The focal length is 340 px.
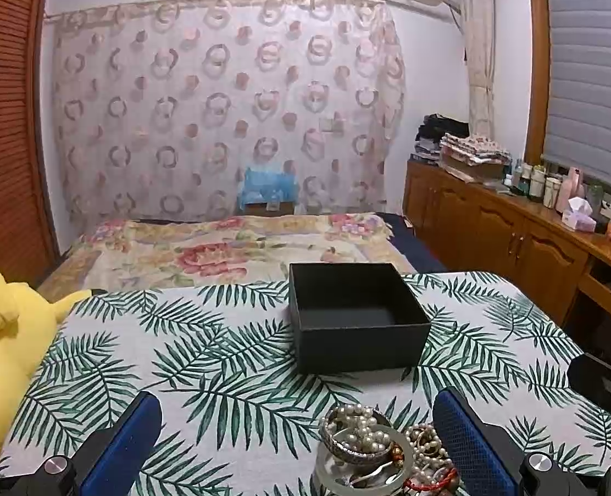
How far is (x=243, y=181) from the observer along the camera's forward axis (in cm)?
216.6

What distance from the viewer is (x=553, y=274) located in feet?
3.688

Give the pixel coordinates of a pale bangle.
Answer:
(356,476)

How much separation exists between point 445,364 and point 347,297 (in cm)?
14.7

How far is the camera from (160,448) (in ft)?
0.713

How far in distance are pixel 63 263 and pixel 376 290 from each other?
1153 mm

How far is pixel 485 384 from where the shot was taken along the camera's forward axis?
29.9 centimetres

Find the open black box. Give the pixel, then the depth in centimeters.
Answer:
(356,317), 40.2 centimeters

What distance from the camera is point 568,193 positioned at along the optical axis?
4.009 ft

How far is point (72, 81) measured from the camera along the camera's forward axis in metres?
1.610

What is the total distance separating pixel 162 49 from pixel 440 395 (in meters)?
2.272

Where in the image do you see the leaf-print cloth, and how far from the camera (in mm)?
(211, 363), 316 mm

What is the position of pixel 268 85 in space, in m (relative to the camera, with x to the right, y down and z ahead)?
(-0.226, -1.039, 1.970)

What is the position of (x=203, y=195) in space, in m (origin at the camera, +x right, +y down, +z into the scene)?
(-0.664, -0.354, 2.132)

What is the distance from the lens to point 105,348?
31.9 cm

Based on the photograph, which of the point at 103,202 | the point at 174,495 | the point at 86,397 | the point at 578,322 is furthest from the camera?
the point at 103,202

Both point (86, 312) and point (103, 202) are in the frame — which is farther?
point (103, 202)

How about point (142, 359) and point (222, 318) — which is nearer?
point (142, 359)

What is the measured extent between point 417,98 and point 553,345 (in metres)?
2.199

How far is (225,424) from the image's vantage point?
250 millimetres

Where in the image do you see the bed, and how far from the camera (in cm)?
(238, 245), 130.4 cm
